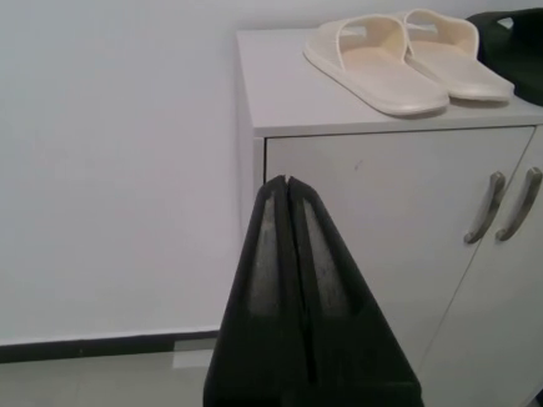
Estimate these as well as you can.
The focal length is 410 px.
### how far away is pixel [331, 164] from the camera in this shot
32.4 centimetres

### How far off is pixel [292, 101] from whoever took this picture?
32.7 centimetres

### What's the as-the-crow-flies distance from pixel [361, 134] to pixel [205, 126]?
30.2 centimetres

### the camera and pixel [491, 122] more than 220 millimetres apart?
yes

